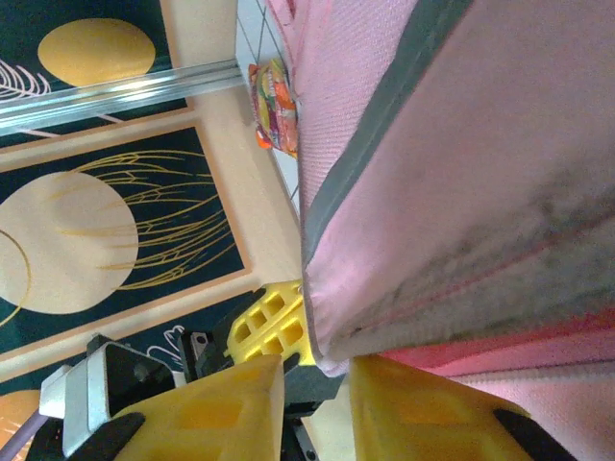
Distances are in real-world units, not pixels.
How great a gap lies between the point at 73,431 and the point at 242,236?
59.0 centimetres

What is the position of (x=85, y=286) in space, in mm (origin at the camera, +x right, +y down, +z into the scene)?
(-388, 91, 657)

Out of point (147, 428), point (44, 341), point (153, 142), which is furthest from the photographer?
point (153, 142)

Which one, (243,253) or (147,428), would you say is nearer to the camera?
(147,428)

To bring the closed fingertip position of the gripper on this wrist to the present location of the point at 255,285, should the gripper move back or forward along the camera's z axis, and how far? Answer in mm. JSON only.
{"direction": "forward", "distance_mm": 622}

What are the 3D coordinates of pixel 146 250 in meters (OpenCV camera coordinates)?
(-0.294, 0.029, 0.691)

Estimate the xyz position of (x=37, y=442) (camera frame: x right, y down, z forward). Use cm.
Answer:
(-14.2, 11.0, 19.8)

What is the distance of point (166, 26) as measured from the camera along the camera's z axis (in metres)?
0.639

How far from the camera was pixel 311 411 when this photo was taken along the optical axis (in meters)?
0.213

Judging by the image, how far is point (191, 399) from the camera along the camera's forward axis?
2.74 inches

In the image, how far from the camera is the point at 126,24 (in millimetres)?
608

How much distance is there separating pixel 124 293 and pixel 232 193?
0.266m

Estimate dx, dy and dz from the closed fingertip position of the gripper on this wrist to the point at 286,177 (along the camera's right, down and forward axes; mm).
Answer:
(-37, -133, 560)

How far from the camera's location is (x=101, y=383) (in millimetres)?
152

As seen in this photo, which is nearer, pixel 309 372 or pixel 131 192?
pixel 309 372

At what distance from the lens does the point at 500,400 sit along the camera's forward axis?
0.217ft

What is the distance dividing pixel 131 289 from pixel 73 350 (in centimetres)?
13.1

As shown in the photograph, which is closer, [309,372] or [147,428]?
[147,428]

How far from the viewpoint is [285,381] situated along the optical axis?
17.4cm

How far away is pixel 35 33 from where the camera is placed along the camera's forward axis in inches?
22.31

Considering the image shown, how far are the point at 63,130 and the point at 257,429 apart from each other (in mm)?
822

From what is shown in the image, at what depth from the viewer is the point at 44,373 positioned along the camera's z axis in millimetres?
613

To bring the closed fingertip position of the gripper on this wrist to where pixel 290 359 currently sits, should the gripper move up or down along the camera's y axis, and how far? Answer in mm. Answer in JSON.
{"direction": "down", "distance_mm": 23}

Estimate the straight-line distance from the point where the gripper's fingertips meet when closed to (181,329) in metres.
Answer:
0.635

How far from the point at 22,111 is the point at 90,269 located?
312mm

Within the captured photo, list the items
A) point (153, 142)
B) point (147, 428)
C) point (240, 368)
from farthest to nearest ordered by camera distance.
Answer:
point (153, 142), point (240, 368), point (147, 428)

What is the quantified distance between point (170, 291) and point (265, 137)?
1.071 feet
